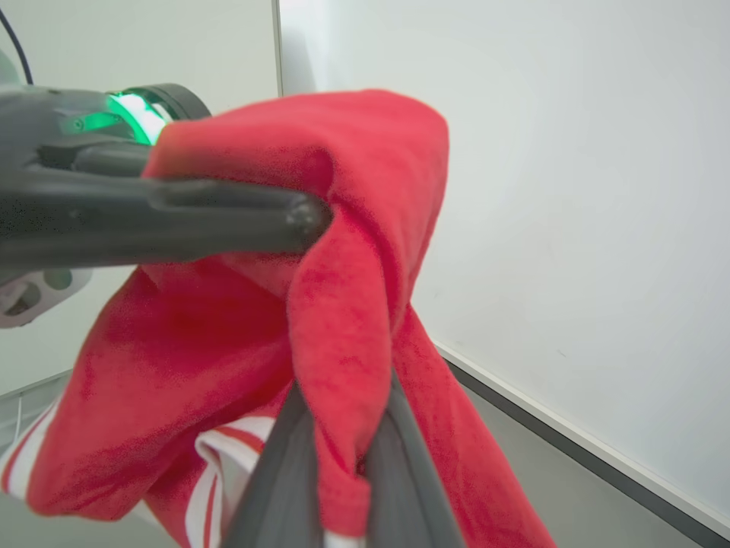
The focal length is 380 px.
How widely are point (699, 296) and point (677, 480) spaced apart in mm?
299

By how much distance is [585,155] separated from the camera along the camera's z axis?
543 mm

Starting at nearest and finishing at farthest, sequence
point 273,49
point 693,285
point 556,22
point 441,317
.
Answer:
point 693,285
point 556,22
point 273,49
point 441,317

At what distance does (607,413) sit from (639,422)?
49 millimetres

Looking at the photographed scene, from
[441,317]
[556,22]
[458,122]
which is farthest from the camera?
[441,317]

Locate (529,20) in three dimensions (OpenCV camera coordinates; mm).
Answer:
(238, -367, 558)

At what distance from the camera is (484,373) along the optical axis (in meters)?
0.798

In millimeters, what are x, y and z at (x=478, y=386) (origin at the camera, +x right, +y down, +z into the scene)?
(252, 249, 814)

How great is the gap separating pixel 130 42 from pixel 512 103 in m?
0.571

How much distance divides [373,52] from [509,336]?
26.01 inches

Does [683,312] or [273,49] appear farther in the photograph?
[273,49]

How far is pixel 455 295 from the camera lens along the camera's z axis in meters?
0.813

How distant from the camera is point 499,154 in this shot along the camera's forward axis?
0.652 meters

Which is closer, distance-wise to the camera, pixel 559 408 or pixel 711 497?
pixel 711 497

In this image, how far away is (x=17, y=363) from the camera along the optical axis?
0.495 metres

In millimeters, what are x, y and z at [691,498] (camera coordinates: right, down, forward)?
(495, 337, 522)

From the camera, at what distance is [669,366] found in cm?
51.4

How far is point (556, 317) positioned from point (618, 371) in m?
0.123

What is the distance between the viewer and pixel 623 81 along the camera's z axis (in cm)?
48.5

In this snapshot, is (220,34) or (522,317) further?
(522,317)

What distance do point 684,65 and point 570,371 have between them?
45.8 cm

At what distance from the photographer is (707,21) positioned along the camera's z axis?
40.6 cm

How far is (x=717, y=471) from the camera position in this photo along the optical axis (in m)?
0.488
